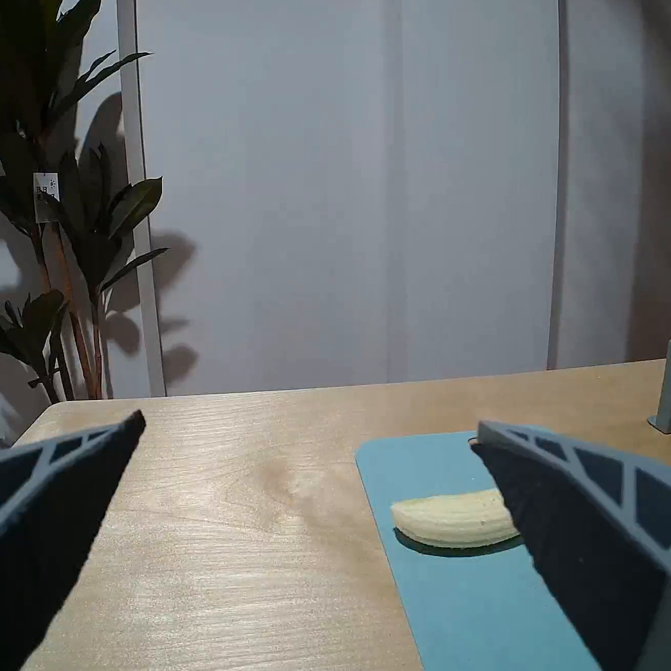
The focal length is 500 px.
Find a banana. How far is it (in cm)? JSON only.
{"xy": [444, 521], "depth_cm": 31.0}
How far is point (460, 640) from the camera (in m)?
0.25
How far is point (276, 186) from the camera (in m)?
1.63
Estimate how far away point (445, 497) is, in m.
0.33
